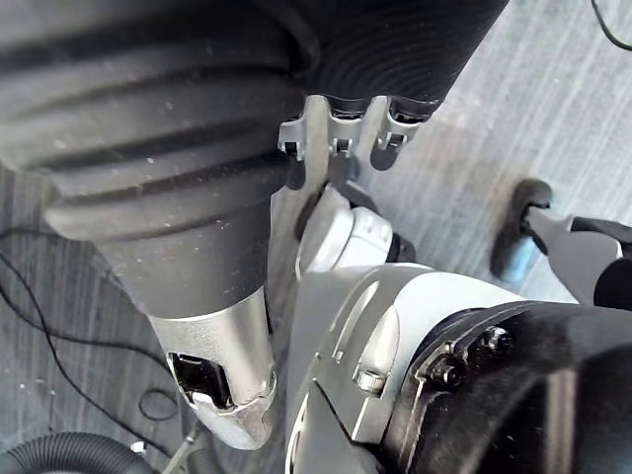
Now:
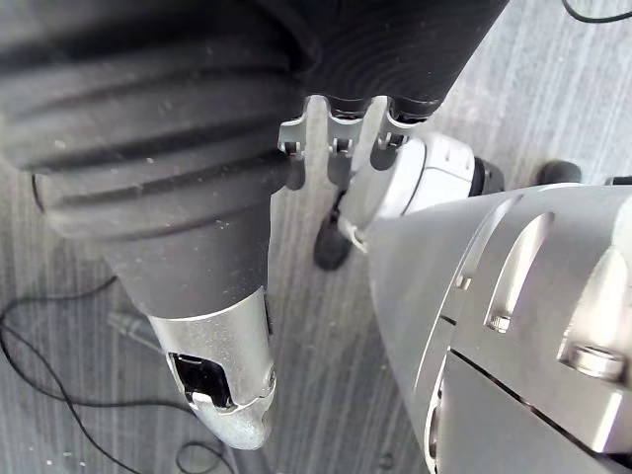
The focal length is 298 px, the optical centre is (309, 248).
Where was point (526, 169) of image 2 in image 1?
[505, 183]
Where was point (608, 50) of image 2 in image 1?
[605, 79]
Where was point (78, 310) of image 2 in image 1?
[66, 248]
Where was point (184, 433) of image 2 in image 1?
[150, 379]
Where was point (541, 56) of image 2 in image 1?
[537, 75]
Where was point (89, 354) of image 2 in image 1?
[71, 291]
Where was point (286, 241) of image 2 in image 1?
hidden
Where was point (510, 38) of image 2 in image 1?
[509, 52]
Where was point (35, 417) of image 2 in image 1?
[14, 342]
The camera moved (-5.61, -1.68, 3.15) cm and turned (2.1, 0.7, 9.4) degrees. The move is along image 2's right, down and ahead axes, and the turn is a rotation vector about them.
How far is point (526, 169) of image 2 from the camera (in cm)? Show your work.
Same point in image 1: (505, 183)
Lens distortion: small
Corrected for the turn = (505, 183) rotated by (-2.1, -0.7, -9.4) degrees = (486, 165)
Parallax in x = 486 - 526 = -40 px
Pixels from centre = 486 - 309 = 177 px
Depth = (focal length * move right - pixels from centre * move ahead) / parallax = (298 * (-5.61) - 177 * 3.15) / (-40) = (-1671.78 - 557.55) / (-40) = -2229.33 / (-40) = 55.7 cm
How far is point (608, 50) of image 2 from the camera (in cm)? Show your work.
Same point in image 1: (605, 79)
Lens distortion: too large to triangulate
Estimated depth ~ 49.8 cm
